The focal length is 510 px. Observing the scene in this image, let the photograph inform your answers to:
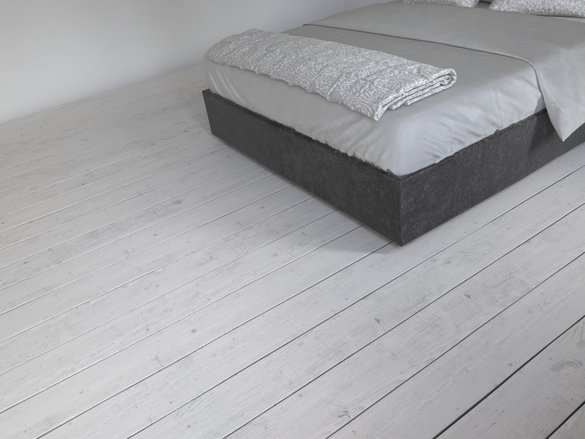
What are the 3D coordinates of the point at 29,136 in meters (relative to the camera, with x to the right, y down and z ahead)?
(-1.89, -0.58, 3.65)

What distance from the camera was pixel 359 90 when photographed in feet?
6.13

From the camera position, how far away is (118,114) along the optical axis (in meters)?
3.81

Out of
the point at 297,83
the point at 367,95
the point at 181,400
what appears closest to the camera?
the point at 181,400

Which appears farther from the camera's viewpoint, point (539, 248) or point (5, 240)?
point (5, 240)

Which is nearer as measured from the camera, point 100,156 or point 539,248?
point 539,248

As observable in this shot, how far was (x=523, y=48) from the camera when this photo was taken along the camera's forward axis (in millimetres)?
2089

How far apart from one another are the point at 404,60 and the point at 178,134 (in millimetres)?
1761

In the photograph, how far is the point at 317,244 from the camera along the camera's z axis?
2062 millimetres

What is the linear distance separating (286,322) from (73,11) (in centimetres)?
354

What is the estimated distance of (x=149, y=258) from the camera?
214cm

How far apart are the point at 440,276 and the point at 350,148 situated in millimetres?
578

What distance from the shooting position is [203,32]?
472 centimetres

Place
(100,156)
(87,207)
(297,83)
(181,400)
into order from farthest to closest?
(100,156), (87,207), (297,83), (181,400)

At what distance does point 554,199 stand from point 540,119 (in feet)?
1.10

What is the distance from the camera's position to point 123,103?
4.04m

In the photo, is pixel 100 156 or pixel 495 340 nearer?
pixel 495 340

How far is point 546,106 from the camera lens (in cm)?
204

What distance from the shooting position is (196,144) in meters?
3.12

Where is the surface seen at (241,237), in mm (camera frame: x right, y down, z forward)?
(-221, 85, 2186)

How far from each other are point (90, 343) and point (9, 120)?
3021mm

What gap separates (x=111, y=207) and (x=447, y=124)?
1.69 m

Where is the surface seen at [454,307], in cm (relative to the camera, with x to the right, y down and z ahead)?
(53, 30, 167)
